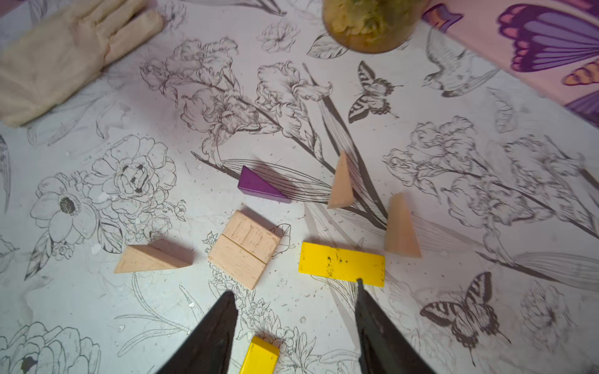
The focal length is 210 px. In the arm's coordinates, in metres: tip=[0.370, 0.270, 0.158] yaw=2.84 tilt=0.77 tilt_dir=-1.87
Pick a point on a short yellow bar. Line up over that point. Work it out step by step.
Short yellow bar: at (342, 264)
Spot straight below the gripper: (296, 274)
Error right in the image: about 0.050 m
Error up in the image: about 0.011 m
Image right, in the arm's axes = (cos(yaw), sin(yaw)) = (cos(2.84), sin(2.84)) = (-0.955, 0.297)
Image up, in the arm's axes = (-sin(yaw), cos(yaw)) = (-0.297, -0.955)
Move = error right * image right + error up * image up = 0.050 * (-0.955, 0.297) + 0.011 * (-0.297, -0.955) = (-0.051, 0.004) m
New position = tip + move = (0.370, 0.270) + (-0.051, 0.004) = (0.319, 0.274) m
Length of the move = sqrt((-0.051)^2 + 0.004^2) = 0.051 m
Lined up to begin with (within 0.02 m)? 0.051 >= 0.02, so no
